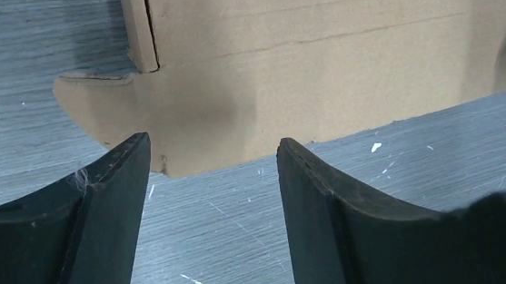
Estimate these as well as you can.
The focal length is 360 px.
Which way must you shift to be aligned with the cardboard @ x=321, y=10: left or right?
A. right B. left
A
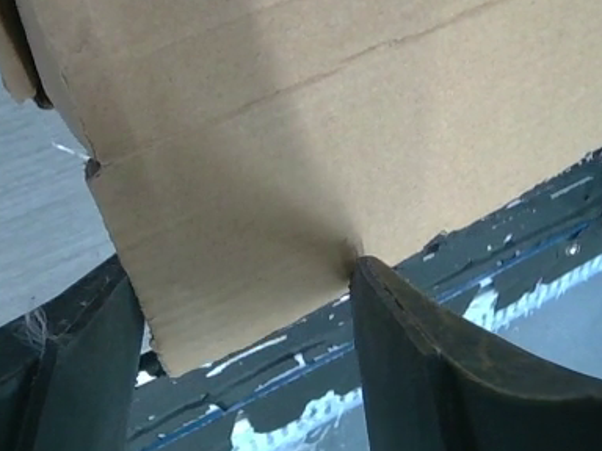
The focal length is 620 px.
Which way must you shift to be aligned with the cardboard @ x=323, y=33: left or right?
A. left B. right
B
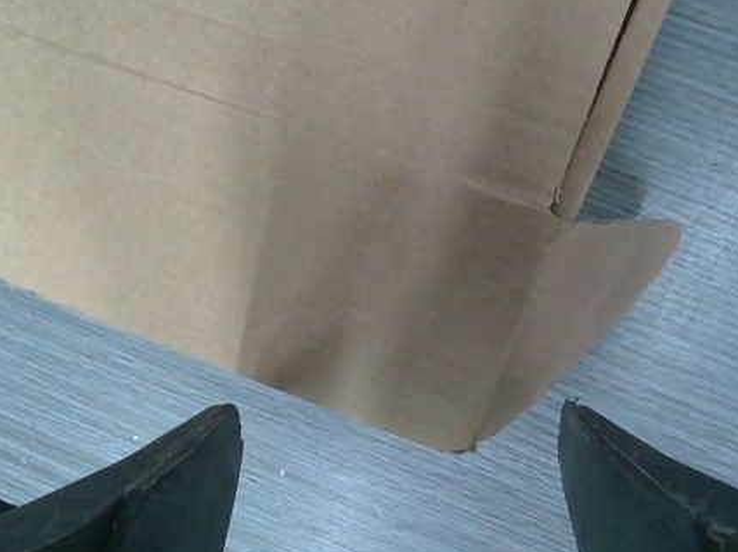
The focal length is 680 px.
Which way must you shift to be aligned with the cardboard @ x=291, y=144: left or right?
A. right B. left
B
